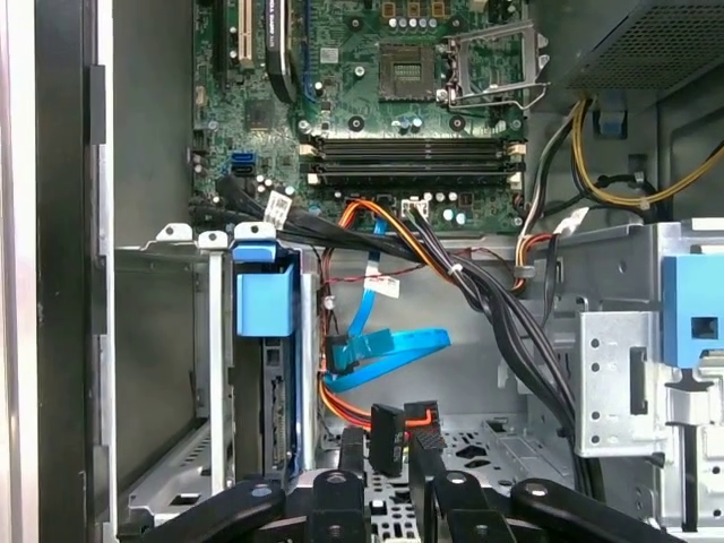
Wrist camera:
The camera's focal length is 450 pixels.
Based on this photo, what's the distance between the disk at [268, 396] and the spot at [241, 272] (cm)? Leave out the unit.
5.5
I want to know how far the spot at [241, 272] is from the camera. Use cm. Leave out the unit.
19.3
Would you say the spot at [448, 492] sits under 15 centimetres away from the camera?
Yes.
